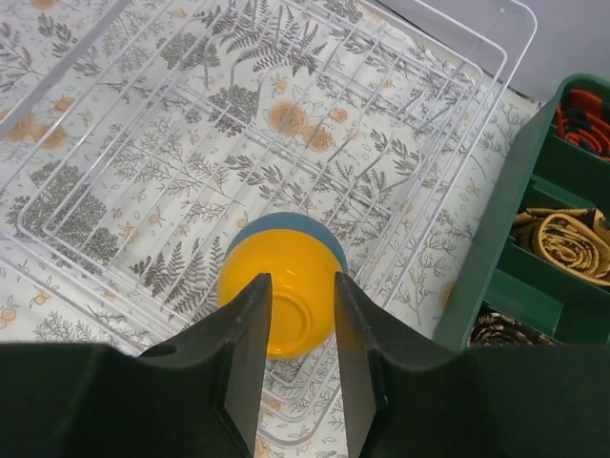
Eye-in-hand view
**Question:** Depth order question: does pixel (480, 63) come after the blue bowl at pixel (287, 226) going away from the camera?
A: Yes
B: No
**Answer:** A

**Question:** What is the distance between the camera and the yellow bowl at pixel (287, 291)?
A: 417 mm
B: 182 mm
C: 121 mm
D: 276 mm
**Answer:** D

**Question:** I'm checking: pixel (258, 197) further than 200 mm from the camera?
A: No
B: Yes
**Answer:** B

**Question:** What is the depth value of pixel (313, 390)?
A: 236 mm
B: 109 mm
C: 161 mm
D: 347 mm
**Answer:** D

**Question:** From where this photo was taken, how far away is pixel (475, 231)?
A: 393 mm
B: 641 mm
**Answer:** A

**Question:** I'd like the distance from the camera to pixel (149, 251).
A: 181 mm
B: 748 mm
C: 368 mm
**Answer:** C

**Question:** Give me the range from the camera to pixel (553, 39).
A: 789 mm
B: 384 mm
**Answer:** B

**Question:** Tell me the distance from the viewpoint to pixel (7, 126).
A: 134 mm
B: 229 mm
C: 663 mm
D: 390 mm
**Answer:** D

